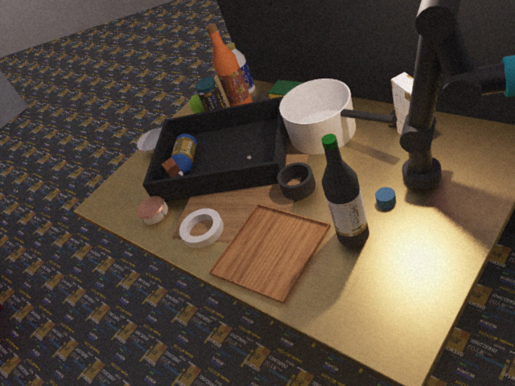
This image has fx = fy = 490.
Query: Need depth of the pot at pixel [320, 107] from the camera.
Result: around 1.50m
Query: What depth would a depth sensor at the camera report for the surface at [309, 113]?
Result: around 1.52m
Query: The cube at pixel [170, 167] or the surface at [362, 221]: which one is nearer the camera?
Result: the surface at [362, 221]
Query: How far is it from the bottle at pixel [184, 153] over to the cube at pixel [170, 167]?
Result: around 0.09m
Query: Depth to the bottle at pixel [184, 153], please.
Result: around 1.48m
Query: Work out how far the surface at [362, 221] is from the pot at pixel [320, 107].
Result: around 0.53m
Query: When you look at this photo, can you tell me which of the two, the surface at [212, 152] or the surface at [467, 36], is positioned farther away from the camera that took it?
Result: the surface at [212, 152]
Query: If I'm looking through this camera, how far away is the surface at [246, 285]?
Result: around 1.15m
